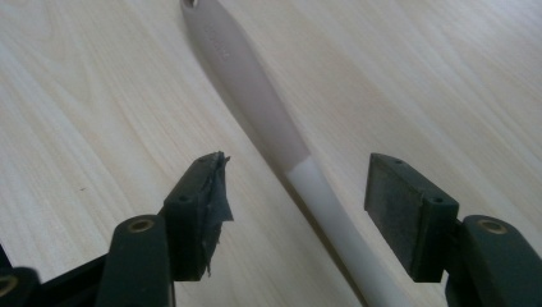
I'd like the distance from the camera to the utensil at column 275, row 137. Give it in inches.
5.7 in
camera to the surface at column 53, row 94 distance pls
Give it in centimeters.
14.6 cm
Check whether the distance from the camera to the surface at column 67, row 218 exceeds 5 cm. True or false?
true
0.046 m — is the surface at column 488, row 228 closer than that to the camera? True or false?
false
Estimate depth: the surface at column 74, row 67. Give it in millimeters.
151 mm
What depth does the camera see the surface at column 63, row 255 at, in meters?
0.126 m
